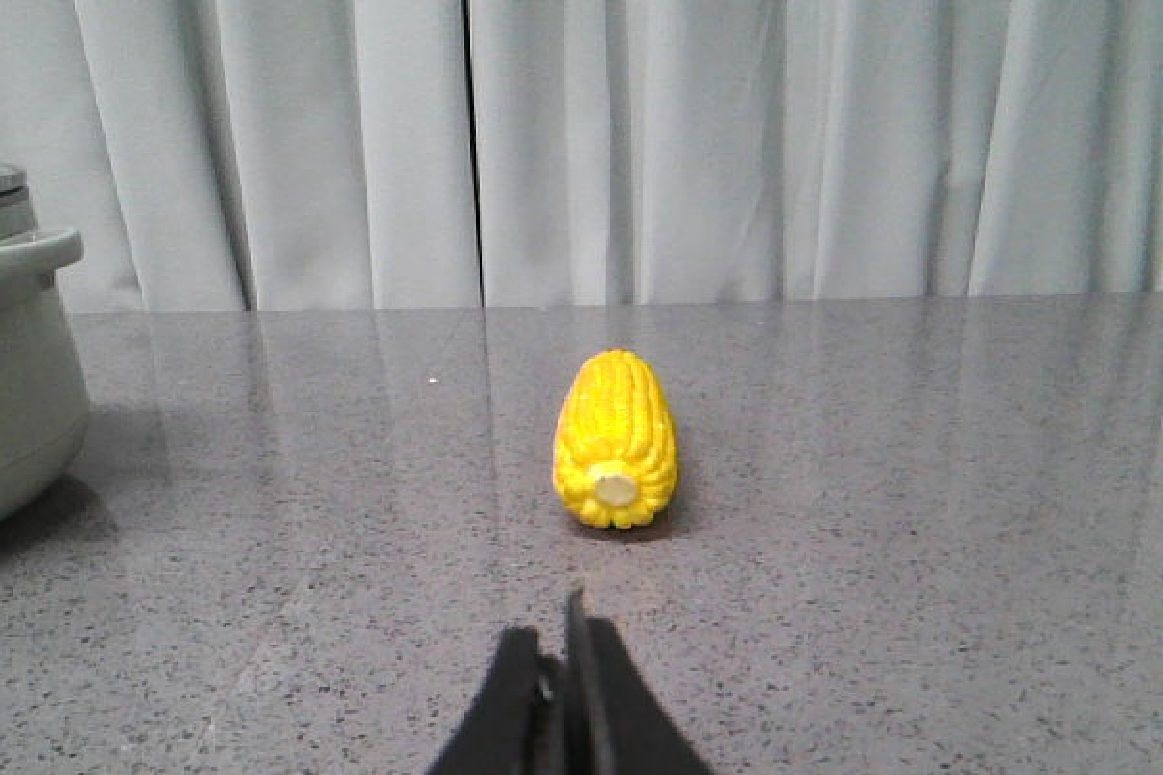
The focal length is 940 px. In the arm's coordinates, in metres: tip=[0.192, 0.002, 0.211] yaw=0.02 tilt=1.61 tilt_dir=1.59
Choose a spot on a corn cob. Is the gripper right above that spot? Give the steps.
Corn cob: at (615, 436)
Going straight down, the gripper lands: below the picture
Offset right in the picture: about 0.018 m
Offset up in the picture: about 0.255 m
Picture right, in the arm's axes = (cos(yaw), sin(yaw)) = (cos(0.02), sin(0.02)) = (1.000, 0.020)
Picture up, in the arm's axes = (-sin(yaw), cos(yaw)) = (-0.020, 1.000)
Move = offset right * picture right + offset up * picture up = 0.018 * (1.000, 0.020) + 0.255 * (-0.020, 1.000) = (0.013, 0.255) m
Target = tip + move = (0.192, 0.002) + (0.013, 0.255) = (0.205, 0.257) m
Distance to move = sqrt(0.013^2 + 0.255^2) = 0.255 m
Lined up (within 0.02 m)? 0.255 >= 0.02, so no
